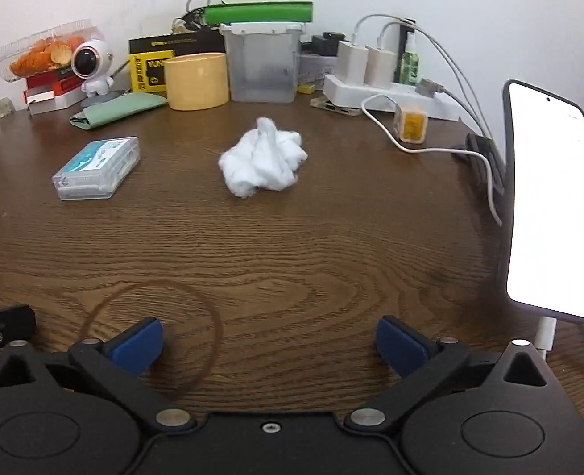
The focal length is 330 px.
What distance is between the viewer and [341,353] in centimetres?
14.8

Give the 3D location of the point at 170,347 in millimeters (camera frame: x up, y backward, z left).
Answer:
(-53, -146, 58)

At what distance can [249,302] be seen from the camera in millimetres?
171

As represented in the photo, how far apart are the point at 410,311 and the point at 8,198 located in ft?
1.25

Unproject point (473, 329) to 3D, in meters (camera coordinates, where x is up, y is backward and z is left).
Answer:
(-0.049, -0.157, -0.100)

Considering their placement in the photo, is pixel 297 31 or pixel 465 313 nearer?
pixel 465 313

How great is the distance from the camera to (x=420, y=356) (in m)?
0.10

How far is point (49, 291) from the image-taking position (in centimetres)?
16.6

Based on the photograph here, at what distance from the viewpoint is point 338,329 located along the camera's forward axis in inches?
6.26

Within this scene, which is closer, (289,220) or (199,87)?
(289,220)

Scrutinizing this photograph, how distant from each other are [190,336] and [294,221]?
0.11m

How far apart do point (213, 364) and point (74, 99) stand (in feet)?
2.13

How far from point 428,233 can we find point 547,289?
3.93 inches

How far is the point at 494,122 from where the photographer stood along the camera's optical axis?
564 millimetres

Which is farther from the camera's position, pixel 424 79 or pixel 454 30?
pixel 454 30

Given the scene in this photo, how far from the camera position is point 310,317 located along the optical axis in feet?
0.54

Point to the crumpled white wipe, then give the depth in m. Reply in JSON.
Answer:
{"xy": [263, 161], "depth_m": 0.240}

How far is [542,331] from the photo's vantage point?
0.14 meters
